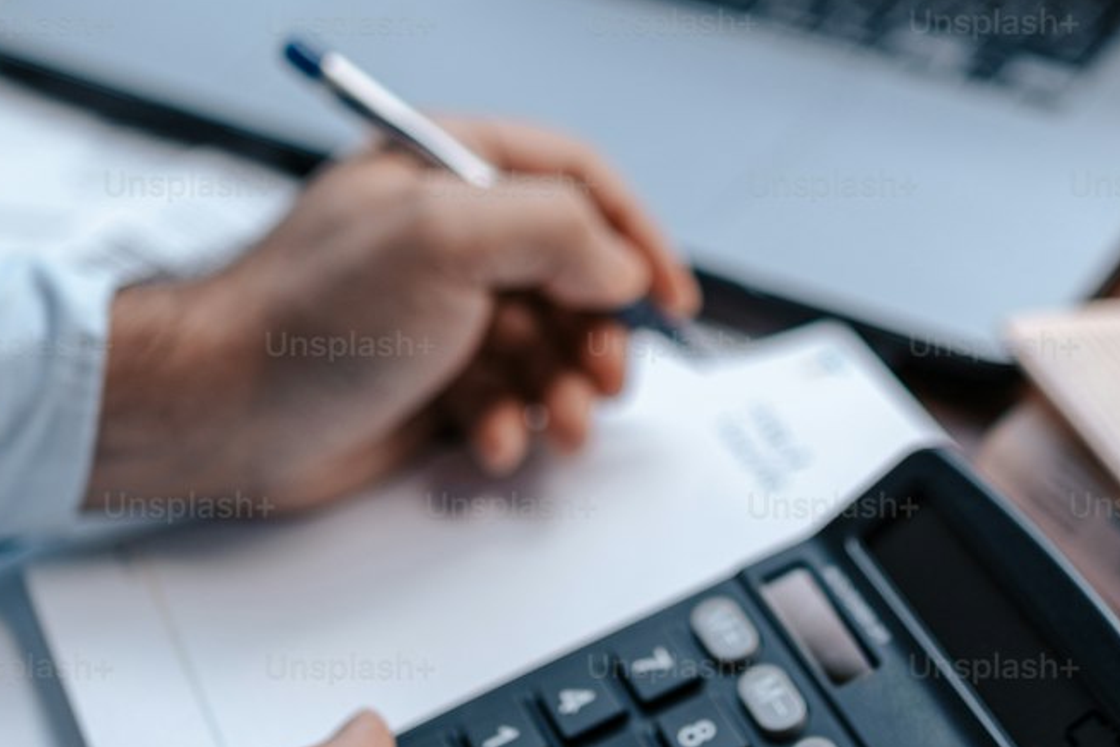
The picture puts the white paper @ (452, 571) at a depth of 623 mm.
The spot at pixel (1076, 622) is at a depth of 550 mm.
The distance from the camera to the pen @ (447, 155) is 671 mm.
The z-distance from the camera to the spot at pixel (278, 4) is 790 mm.
